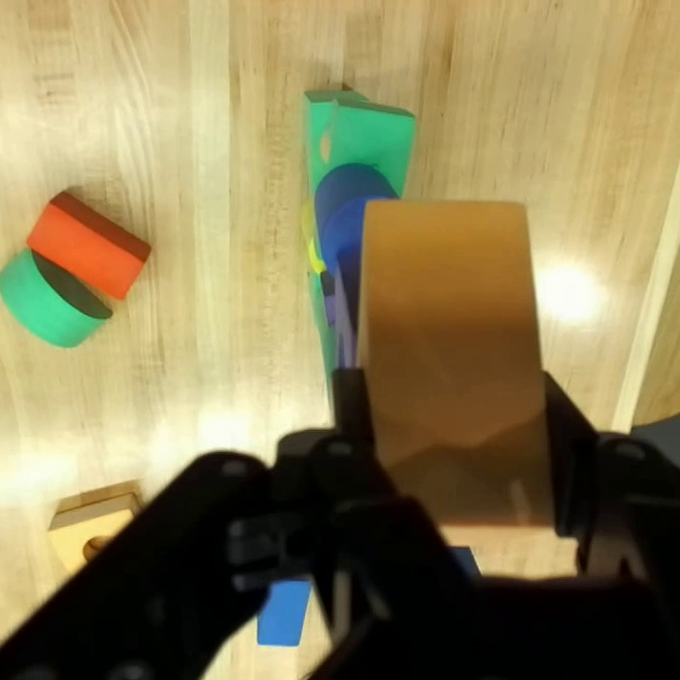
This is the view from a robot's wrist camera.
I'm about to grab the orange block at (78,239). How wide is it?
4.7 centimeters
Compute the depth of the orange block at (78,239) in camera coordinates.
48.0 centimeters
